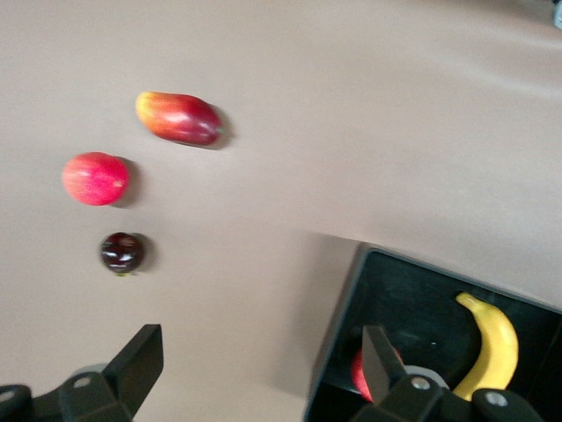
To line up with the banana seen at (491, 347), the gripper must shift right.
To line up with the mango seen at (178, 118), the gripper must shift left.
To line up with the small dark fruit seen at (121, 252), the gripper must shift left.
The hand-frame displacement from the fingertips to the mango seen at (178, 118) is 12.7 centimeters to the left, 16.3 centimeters up and 29.2 centimeters forward.
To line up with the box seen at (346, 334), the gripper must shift right.
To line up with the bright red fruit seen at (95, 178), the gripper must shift left.
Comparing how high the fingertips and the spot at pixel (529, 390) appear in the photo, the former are higher.
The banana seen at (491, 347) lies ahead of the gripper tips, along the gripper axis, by 27.6 centimeters.
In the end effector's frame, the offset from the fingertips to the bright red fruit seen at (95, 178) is 24.2 centimeters to the left, 8.4 centimeters up and 29.6 centimeters forward.
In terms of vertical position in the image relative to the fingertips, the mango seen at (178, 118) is further up.
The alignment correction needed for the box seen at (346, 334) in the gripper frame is 10.3 centimeters to the right and 14.5 centimeters down.
